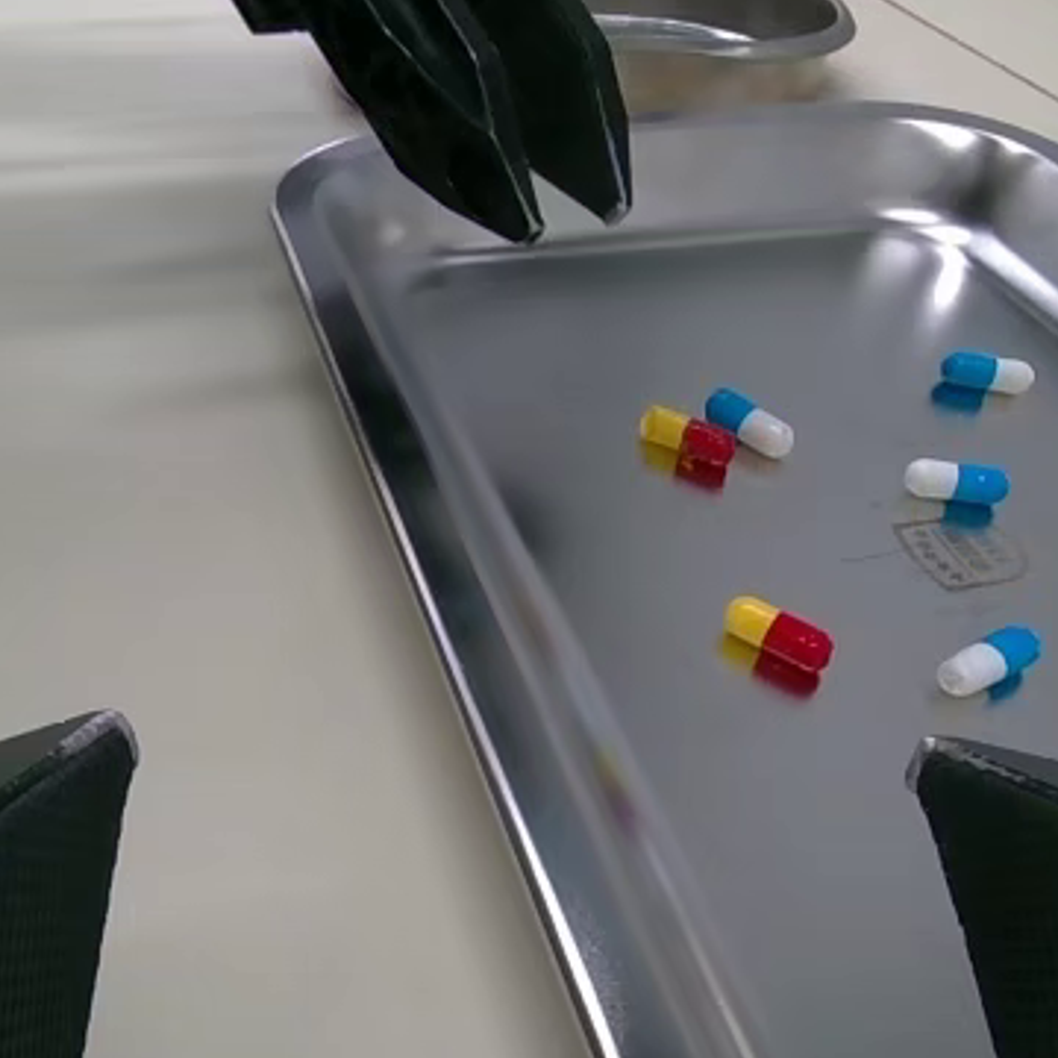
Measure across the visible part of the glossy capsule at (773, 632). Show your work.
Real size: about 1.9 cm
Edge pixels: (727, 609), (829, 661)
Size in pixels = sqrt((829 - 727)^2 + (661 - 609)^2) = 114 px
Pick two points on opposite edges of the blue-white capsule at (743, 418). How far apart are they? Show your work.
Real size: about 2.0 cm
Edge pixels: (710, 397), (789, 448)
Size in pixels = sqrt((789 - 710)^2 + (448 - 397)^2) = 94 px
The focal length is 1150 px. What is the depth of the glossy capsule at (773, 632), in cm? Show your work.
Distance from the camera = focal length * real size / size in pixels = 1150 * 1.9 / 114 = 19.2 cm
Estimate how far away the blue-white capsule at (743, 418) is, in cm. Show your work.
Distance from the camera = focal length * real size / size in pixels = 1150 * 2.0 / 94 = 24.5 cm
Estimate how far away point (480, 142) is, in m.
0.196
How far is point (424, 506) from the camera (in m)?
0.182
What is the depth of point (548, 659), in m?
0.186
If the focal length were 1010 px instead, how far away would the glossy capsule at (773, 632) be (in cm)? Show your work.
Distance from the camera = focal length * real size / size in pixels = 1010 * 1.9 / 114 = 16.8 cm
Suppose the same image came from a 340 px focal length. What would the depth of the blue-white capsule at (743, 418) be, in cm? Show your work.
Distance from the camera = focal length * real size / size in pixels = 340 * 2.0 / 94 = 7.2 cm
